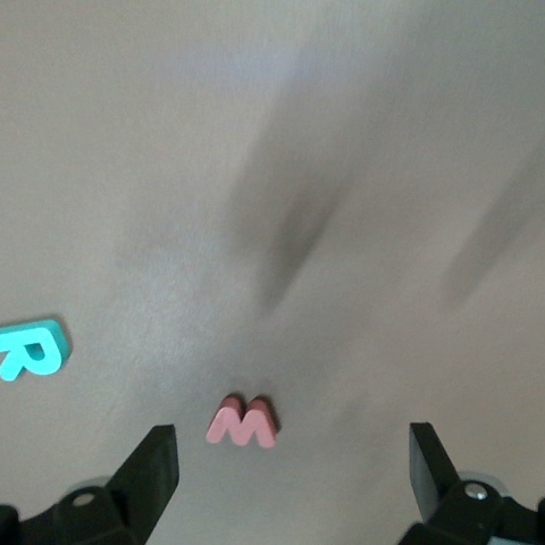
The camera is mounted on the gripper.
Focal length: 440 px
Measure how far the pink zigzag letter at (258,422) is from the gripper's fingertips. -> 6.3 cm
Compute the left/right, up/down and forward/back components of the move to the small blue foam letter at (36,346), in the hand frame. -> 12.7 cm to the left / 1.9 cm up / 5.1 cm forward
